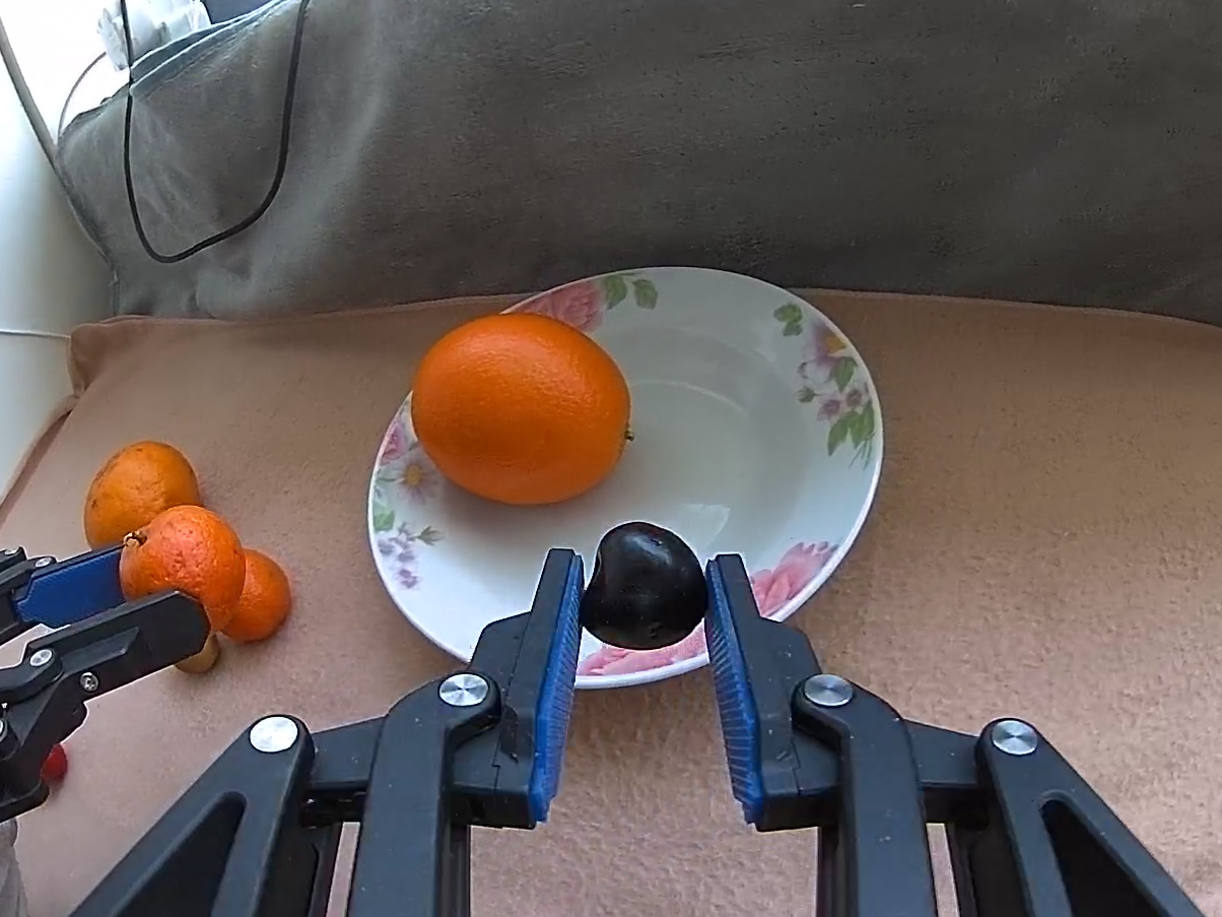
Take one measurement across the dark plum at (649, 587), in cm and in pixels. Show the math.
Real size ≈ 2.4 cm
Edge pixels: (629, 649), (668, 530)
Size in the image = sqrt((668 - 629)^2 + (649 - 530)^2) = 125 px
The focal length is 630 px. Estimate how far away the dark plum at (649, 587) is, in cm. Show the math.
Distance from the camera = focal length * real size / size in the image = 630 * 2.4 / 125 = 12.1 cm
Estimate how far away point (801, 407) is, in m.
0.212
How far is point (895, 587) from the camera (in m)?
0.178
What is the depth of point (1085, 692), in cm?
13.6
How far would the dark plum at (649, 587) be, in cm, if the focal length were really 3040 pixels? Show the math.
Distance from the camera = focal length * real size / size in the image = 3040 * 2.4 / 125 = 58.4 cm
